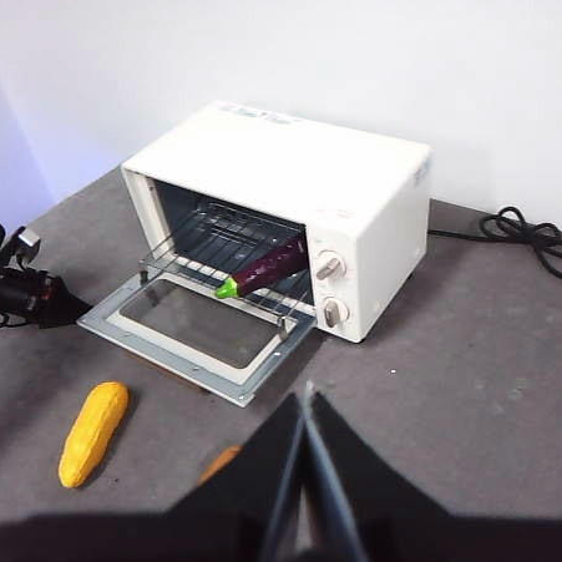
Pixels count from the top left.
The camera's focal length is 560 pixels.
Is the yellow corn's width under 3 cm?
no
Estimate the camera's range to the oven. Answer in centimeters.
approx. 70.8 cm
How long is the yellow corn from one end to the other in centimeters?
approx. 13.2 cm
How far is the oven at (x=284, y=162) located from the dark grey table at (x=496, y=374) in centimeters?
approx. 37.4 cm
